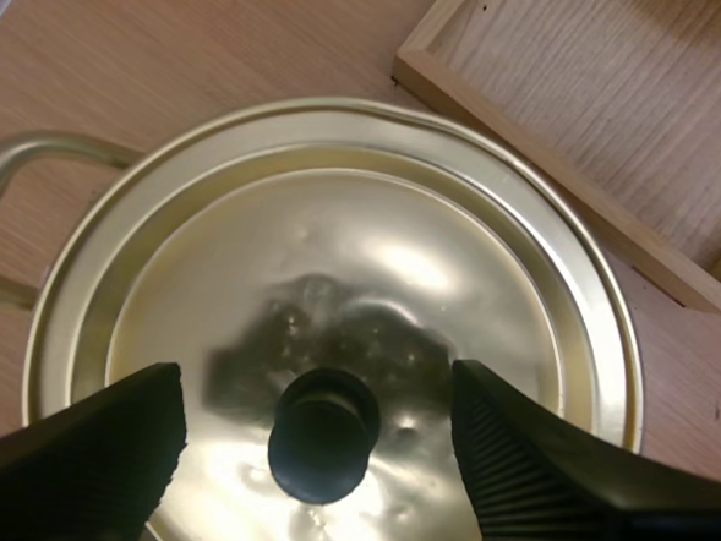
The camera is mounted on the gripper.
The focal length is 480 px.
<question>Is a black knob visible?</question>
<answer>yes</answer>
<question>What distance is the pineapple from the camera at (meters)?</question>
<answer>no pineapple in view</answer>
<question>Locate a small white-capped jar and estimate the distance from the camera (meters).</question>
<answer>no small white-capped jar in this image</answer>
